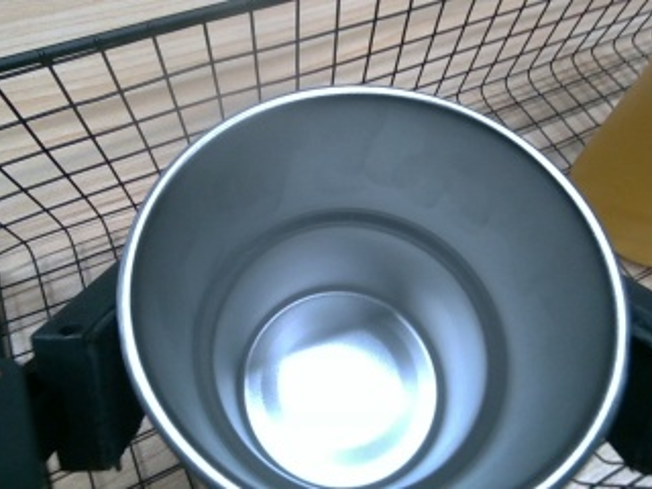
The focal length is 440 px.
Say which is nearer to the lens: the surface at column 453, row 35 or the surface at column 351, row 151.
the surface at column 351, row 151
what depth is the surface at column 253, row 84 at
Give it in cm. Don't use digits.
twenty centimetres
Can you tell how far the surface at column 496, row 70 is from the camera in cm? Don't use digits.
twenty-one centimetres
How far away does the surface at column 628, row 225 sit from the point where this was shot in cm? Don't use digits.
sixteen centimetres
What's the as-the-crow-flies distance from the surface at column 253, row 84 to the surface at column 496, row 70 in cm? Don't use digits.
eleven centimetres
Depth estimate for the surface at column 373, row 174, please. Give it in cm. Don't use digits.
ten centimetres
